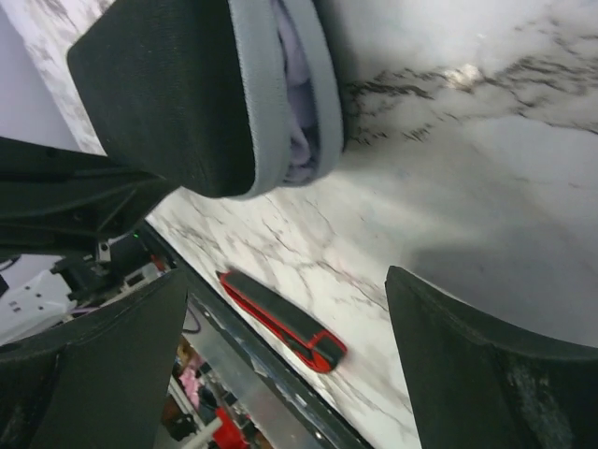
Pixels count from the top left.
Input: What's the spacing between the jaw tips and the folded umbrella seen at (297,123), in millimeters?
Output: 63 millimeters
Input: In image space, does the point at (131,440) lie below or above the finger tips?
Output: below
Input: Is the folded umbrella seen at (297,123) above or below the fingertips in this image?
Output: above
